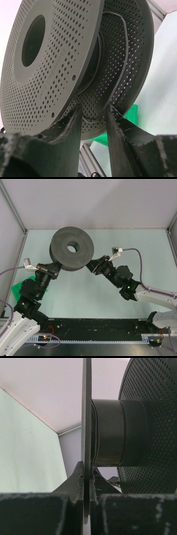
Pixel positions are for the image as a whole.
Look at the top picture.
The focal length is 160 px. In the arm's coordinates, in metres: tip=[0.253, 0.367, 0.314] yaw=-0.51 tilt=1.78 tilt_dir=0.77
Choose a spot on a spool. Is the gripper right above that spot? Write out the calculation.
Spool: at (117, 83)
Spot straight below the gripper: (93, 107)
Offset right in the image ≈ 0.031 m
Offset up in the image ≈ 0.008 m
Image right, in the arm's axes = (cos(yaw), sin(yaw)) = (cos(-0.51), sin(-0.51)) = (0.873, -0.488)
Image up, in the arm's axes = (-sin(yaw), cos(yaw)) = (0.488, 0.873)
Move = offset right * image right + offset up * image up = 0.031 * (0.873, -0.488) + 0.008 * (0.488, 0.873) = (0.031, -0.008) m
New position = tip + move = (0.253, 0.367) + (0.031, -0.008) = (0.284, 0.359) m
Length of the move = sqrt(0.031^2 + (-0.008)^2) = 0.032 m
Lined up (within 0.02 m)? 0.032 >= 0.02, so no
